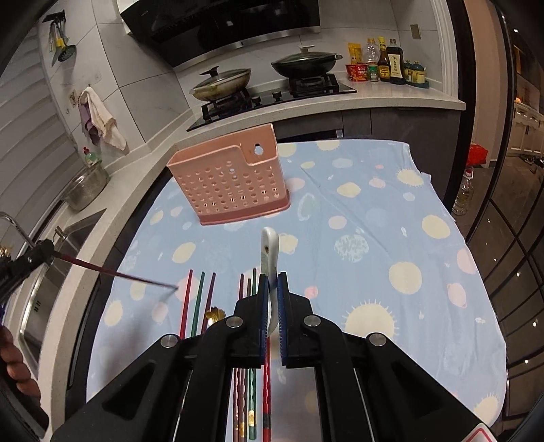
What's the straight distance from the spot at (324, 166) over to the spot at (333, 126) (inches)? 15.3 in
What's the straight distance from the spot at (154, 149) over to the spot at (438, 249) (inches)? 40.7 in
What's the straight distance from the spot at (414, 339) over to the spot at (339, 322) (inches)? 3.9 in
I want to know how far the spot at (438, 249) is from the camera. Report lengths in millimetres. 245 mm
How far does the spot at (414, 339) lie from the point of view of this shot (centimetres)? 17.8 cm
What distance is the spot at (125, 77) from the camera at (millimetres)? 569 mm
